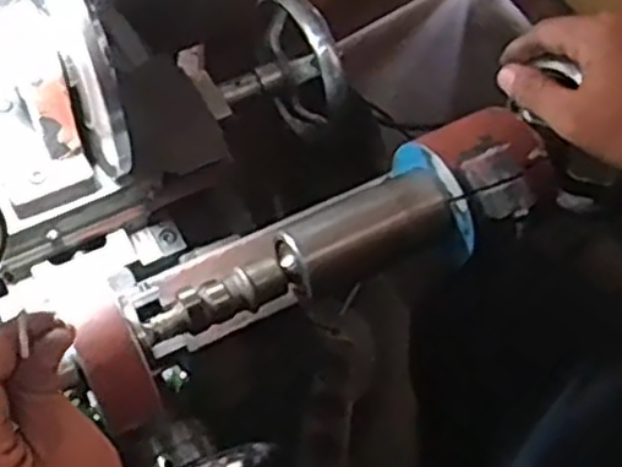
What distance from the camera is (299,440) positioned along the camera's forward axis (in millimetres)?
953

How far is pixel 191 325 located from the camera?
469mm

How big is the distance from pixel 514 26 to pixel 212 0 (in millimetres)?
752

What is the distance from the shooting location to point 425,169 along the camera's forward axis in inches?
20.38

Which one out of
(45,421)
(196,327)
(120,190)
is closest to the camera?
(45,421)

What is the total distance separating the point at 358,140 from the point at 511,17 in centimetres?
63.4

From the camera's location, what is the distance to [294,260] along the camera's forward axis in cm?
49.2

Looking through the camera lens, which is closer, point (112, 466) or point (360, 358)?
point (112, 466)

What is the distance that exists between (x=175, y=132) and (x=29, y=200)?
12.2 cm

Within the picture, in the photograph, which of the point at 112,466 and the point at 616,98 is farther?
the point at 616,98

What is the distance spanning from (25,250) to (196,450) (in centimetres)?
19.2

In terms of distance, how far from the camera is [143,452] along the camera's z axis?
1.860 feet

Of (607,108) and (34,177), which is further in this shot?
(34,177)

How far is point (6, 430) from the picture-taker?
1.127 ft

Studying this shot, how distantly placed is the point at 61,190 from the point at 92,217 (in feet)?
0.130

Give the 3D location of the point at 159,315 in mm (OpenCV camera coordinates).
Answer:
(-84, 46, 470)

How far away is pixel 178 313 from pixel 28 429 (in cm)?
13.0

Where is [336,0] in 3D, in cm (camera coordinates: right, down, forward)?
(4.2, -40.6, 150.3)

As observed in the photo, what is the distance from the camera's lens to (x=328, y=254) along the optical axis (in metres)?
0.481

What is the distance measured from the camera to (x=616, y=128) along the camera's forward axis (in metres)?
0.483

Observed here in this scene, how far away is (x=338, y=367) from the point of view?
38.92 inches

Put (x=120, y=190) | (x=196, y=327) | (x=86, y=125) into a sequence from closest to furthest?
(x=196, y=327)
(x=86, y=125)
(x=120, y=190)

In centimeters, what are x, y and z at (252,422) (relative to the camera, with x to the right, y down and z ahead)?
(-6.4, 20.5, 93.1)
